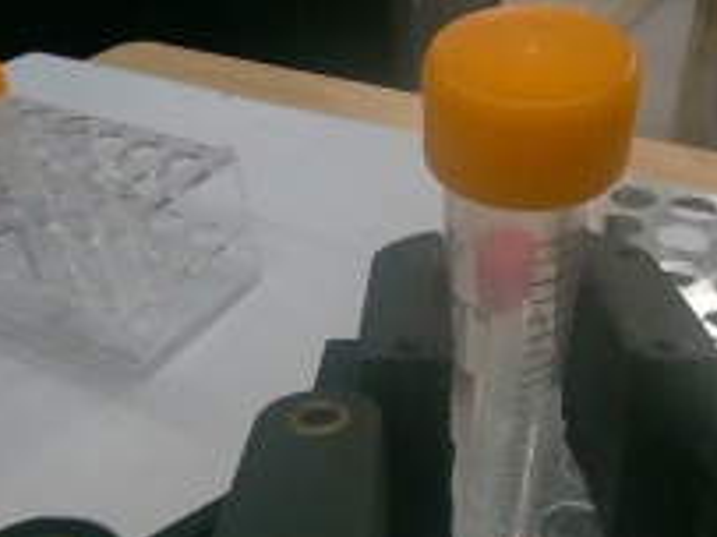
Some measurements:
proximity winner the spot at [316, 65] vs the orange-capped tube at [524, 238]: orange-capped tube at [524, 238]
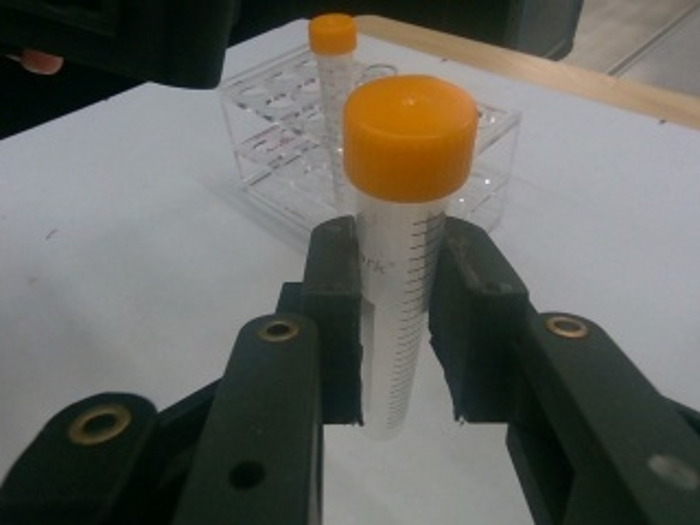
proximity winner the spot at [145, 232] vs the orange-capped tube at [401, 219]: orange-capped tube at [401, 219]
